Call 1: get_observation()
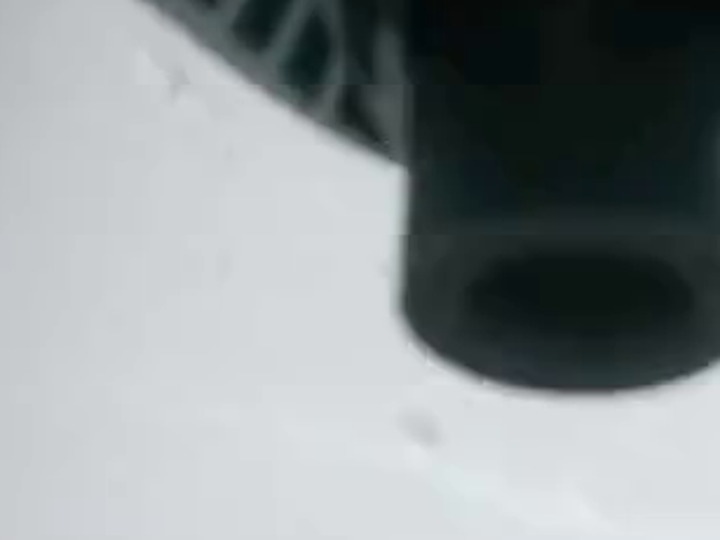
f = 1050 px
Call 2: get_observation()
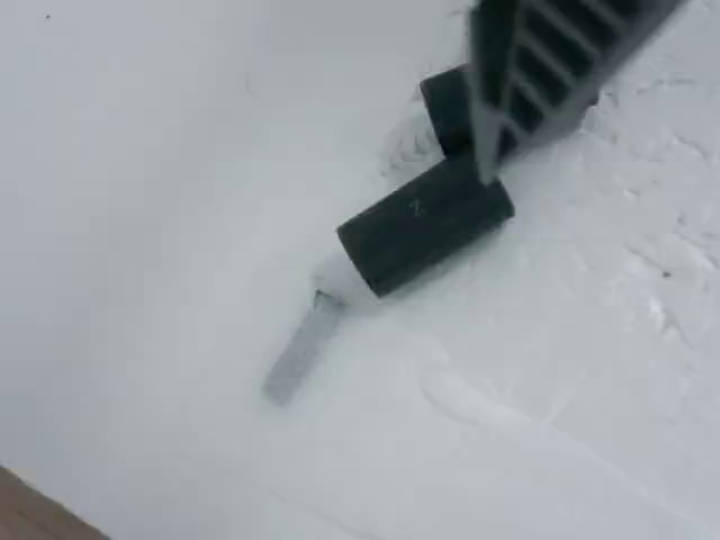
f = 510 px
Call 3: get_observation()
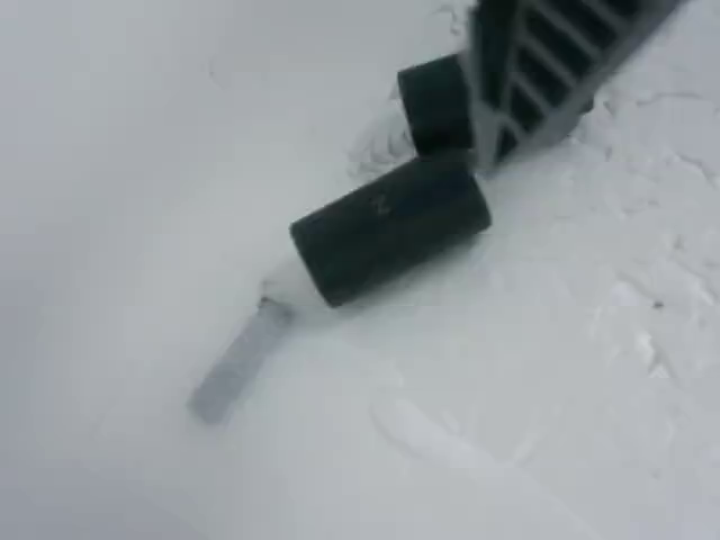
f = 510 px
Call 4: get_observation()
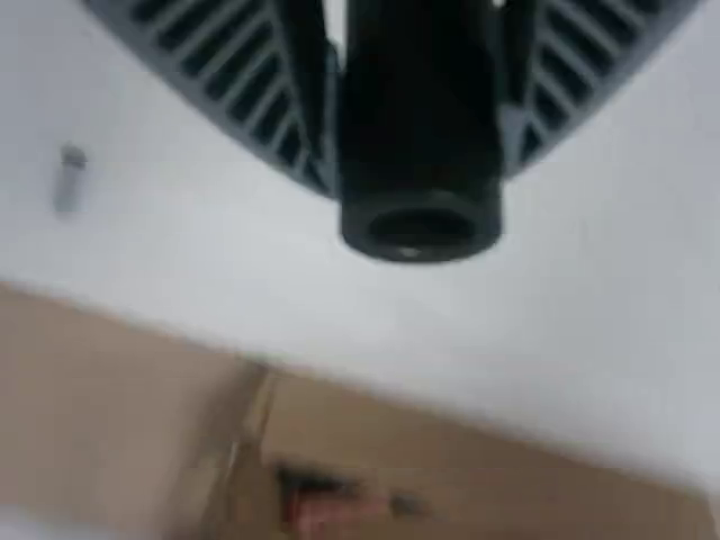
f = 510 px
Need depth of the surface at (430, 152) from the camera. 2.9 inches
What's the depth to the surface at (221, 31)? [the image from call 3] 6.1 inches
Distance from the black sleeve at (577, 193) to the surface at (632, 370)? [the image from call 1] 0.8 inches
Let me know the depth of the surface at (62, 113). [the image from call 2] 6.8 inches
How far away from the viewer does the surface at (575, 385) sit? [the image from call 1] 3.3 inches
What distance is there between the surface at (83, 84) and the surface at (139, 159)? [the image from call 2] 1.2 inches
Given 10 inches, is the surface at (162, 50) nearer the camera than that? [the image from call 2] yes
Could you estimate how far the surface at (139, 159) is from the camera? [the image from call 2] 6.8 inches
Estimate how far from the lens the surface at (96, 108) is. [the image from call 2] 6.8 inches
